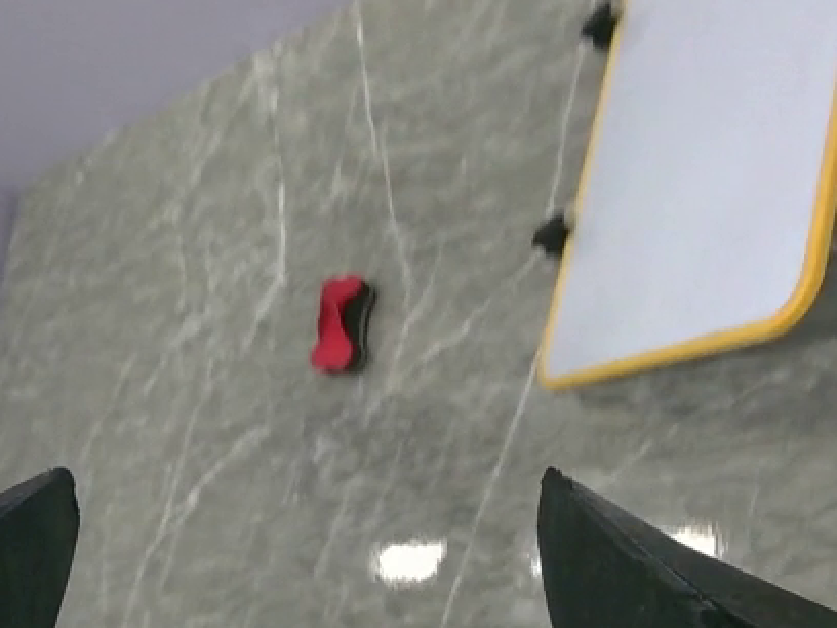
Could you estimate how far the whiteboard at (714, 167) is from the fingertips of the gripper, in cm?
28 centimetres.

